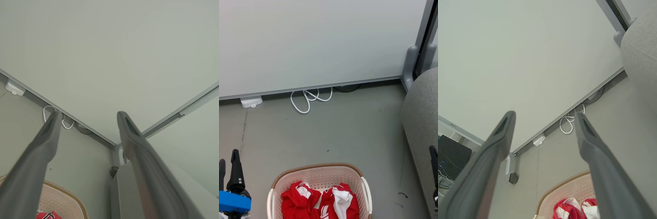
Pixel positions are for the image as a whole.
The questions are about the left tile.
So how much further back is point column 142, row 118 than point column 199, row 69, then? 15.6 cm farther.
What depth does the camera see point column 198, row 190 at? About 66.9 cm.
Give me the range from the camera to the seat at column 125, row 189. Somewhere near 63.8 cm.
Estimate the true distance between the seat at column 125, row 189 and point column 82, row 34. I'd say 66.6 cm.
In terms of distance from the camera, by what margin does point column 92, row 152 exceed point column 82, row 34? The gap is 30.3 cm.
How far does point column 89, row 197 lie from the point of view of this shot? Depth: 67.0 cm.
distance from camera to point column 26, row 91? That's 77.4 cm.
